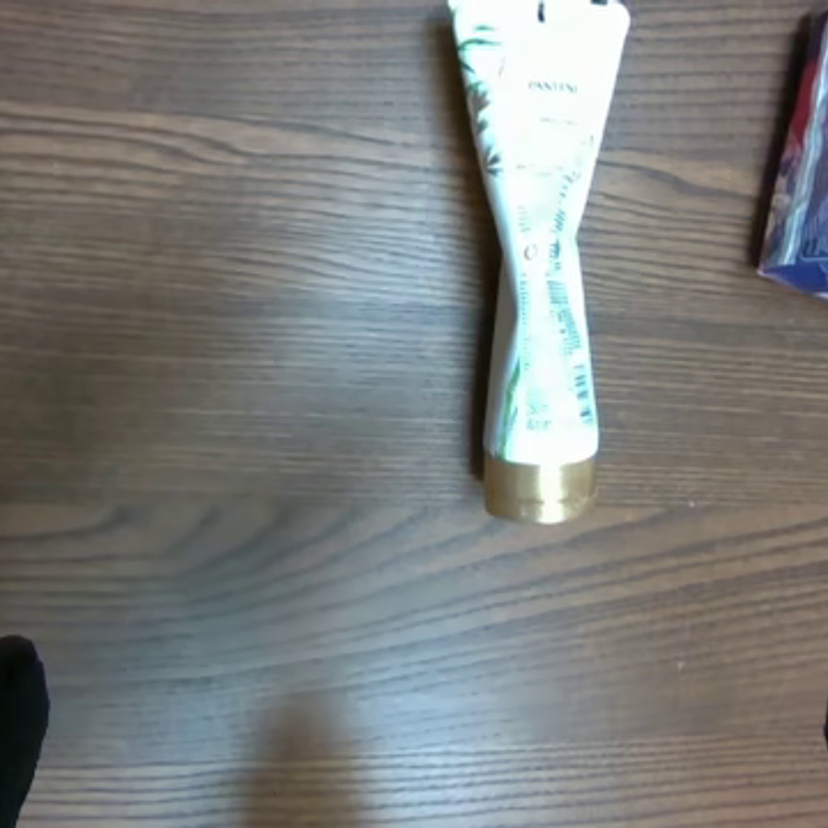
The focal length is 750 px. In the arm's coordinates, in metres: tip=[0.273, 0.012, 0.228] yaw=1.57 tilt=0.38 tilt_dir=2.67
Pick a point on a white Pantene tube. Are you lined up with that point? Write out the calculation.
White Pantene tube: pixel (537, 47)
Spot straight below the gripper: (324, 428)
Error right in the image ~ 0.079 m
Error up in the image ~ 0.150 m
Image right, in the arm's axes = (cos(yaw), sin(yaw)) = (cos(1.57), sin(1.57)) = (0.001, 1.000)
Image up, in the arm's axes = (-sin(yaw), cos(yaw)) = (-1.000, 0.001)
Move = error right * image right + error up * image up = 0.079 * (0.001, 1.000) + 0.150 * (-1.000, 0.001) = (-0.150, 0.079) m
New position = tip + move = (0.273, 0.012) + (-0.150, 0.079) = (0.123, 0.091) m
Length of the move = sqrt((-0.150)**2 + 0.079**2) = 0.170 m
Lined up (within 0.02 m)? 0.170 >= 0.02, so no
